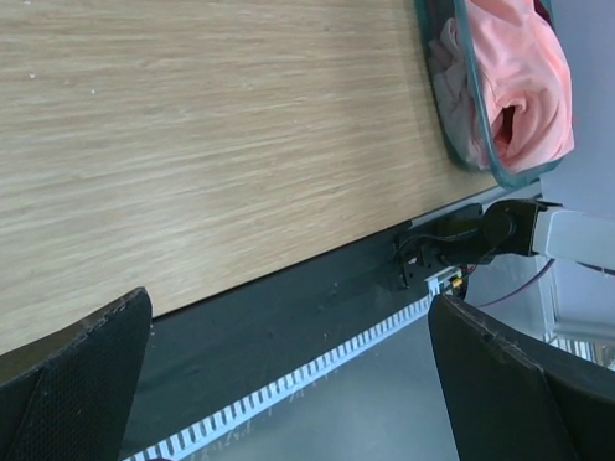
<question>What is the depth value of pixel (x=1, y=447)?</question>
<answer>Approximately 69mm.</answer>
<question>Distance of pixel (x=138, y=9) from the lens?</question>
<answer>Somewhere near 418mm.</answer>
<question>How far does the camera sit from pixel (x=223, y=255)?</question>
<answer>About 468mm.</answer>
